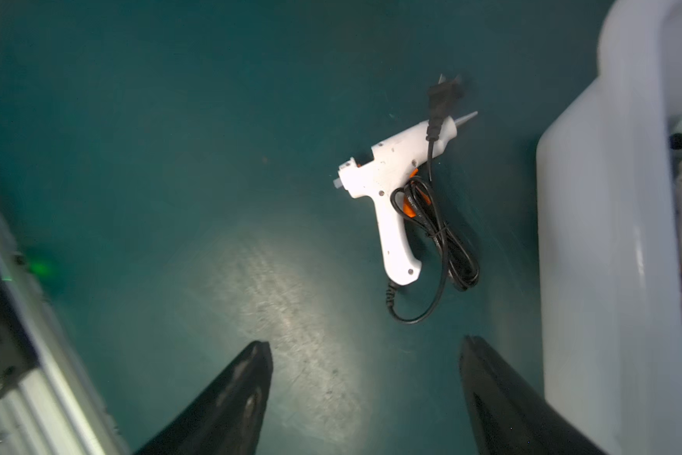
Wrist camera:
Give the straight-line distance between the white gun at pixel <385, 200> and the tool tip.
Close to 13.1 cm.
